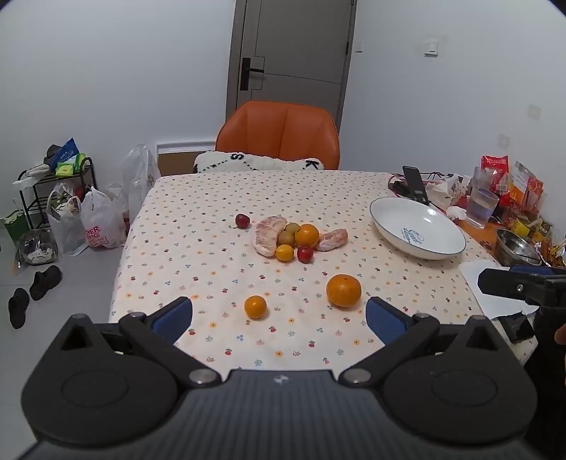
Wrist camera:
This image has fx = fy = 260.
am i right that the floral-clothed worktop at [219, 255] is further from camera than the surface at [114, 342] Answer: yes
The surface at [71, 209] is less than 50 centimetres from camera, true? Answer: no
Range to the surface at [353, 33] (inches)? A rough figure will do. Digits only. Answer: 59
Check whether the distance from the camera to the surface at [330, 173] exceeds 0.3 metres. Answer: yes
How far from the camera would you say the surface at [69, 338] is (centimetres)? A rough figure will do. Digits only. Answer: 6
